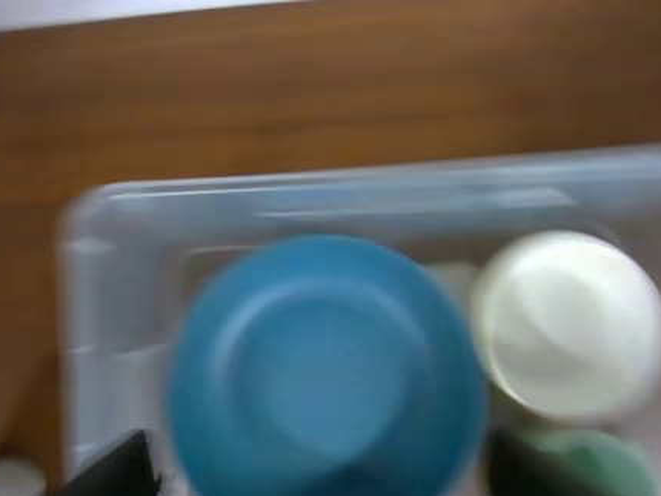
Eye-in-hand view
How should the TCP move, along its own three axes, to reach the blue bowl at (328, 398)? right by 0.1 cm, down by 16.7 cm, forward by 21.7 cm
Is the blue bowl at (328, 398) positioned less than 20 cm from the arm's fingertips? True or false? false
